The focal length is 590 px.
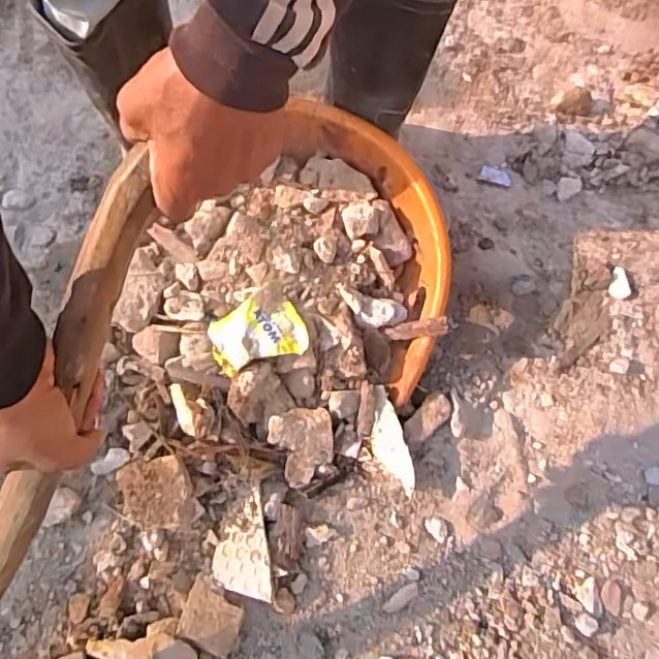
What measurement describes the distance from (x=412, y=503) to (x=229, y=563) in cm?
24.6

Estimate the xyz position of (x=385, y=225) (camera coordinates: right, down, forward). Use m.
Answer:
(0.074, -0.137, 0.783)

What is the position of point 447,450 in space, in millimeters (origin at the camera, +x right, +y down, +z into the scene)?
(160, 164, 803)

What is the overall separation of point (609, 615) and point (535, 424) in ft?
0.817

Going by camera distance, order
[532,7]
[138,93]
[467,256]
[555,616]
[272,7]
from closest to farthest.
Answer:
[272,7] < [138,93] < [555,616] < [467,256] < [532,7]

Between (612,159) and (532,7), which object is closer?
(612,159)

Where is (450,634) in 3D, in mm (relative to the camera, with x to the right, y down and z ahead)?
(151, 379, 737)

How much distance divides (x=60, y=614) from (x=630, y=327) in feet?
2.756

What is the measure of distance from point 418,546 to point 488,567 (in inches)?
3.57

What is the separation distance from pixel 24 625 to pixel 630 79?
1155mm

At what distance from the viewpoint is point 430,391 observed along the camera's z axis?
31.61 inches

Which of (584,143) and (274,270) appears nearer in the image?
(274,270)

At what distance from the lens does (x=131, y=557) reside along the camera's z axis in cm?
72.7

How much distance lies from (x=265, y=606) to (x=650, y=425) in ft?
1.841

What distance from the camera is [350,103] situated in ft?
2.442

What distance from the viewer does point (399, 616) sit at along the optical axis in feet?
2.436

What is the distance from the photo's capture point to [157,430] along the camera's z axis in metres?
0.732

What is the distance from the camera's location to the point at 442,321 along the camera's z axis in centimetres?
74.1

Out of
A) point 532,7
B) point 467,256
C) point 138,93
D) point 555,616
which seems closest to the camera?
point 138,93

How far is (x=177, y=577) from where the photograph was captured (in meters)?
0.725

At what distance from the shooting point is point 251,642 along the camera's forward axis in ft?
2.342

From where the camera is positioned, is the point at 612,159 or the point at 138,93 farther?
the point at 612,159

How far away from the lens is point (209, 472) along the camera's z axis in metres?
0.744
